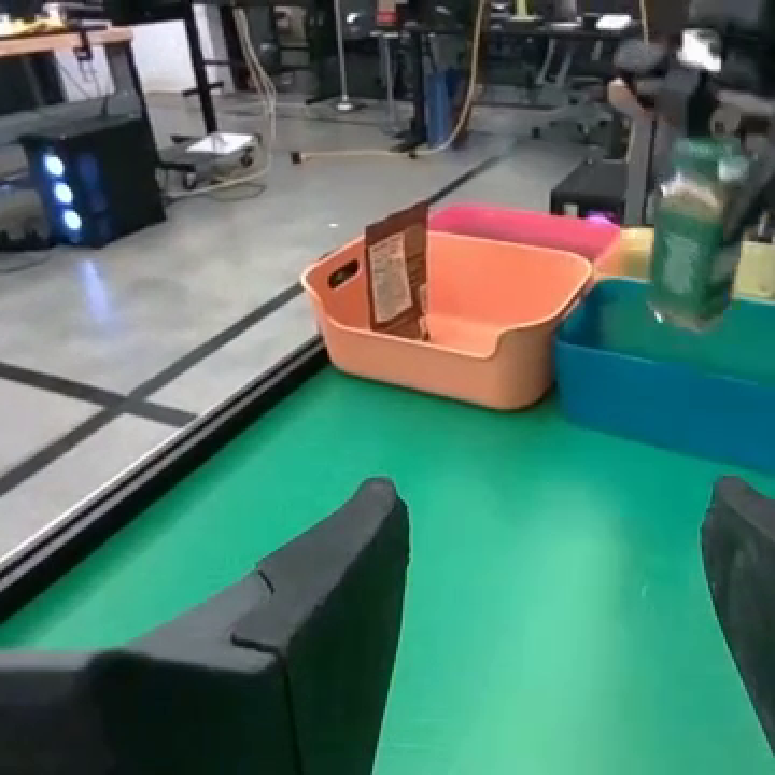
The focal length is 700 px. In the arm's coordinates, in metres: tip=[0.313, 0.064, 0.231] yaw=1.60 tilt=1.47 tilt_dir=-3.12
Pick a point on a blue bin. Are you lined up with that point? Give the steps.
Blue bin: at (724, 395)
Where the gripper would land if it went straight down: below the picture
Gap right in the picture: about 0.145 m
Gap up in the picture: about 0.322 m
Picture right, in the arm's axes = (cos(yaw), sin(yaw)) = (cos(1.60), sin(1.60)) = (-0.029, 1.000)
Picture up, in the arm's axes = (-sin(yaw), cos(yaw)) = (-1.000, -0.029)
Move = gap right * picture right + gap up * picture up = 0.145 * (-0.029, 1.000) + 0.322 * (-1.000, -0.029) = (-0.326, 0.136) m
New position = tip + move = (0.313, 0.064) + (-0.326, 0.136) = (-0.013, 0.200) m
Distance to move = sqrt((-0.326)^2 + 0.136^2) = 0.353 m
Lined up (within 0.02 m)? 0.353 >= 0.02, so no
